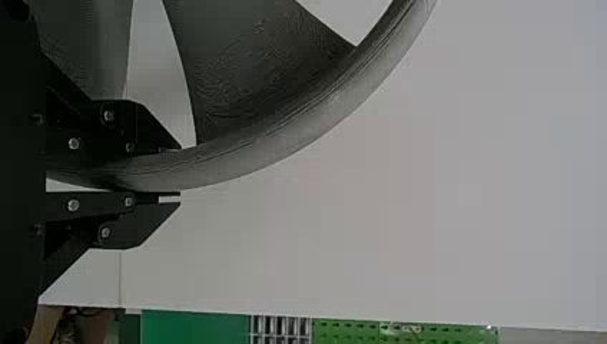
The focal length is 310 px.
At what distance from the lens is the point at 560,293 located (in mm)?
357

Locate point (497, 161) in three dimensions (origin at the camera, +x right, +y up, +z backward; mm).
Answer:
(221, 16, -353)

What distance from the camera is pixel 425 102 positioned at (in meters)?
0.352

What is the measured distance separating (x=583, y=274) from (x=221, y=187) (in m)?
0.434

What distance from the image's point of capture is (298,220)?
362 mm

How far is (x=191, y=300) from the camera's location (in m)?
0.370

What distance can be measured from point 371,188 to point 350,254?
8.1cm

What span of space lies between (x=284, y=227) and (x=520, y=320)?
29.8 cm

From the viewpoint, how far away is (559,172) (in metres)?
0.351

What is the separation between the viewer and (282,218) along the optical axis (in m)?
0.363

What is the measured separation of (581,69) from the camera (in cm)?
34.6

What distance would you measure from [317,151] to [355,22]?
15.3 centimetres

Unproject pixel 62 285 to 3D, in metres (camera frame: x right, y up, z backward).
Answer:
(-0.297, -0.136, -0.374)

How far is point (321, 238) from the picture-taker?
1.188ft

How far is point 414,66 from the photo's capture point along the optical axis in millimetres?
351

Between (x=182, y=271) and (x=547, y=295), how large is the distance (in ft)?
1.415

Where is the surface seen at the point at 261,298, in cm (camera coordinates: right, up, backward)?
(-5.2, -14.7, -36.7)

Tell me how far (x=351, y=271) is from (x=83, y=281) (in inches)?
12.79
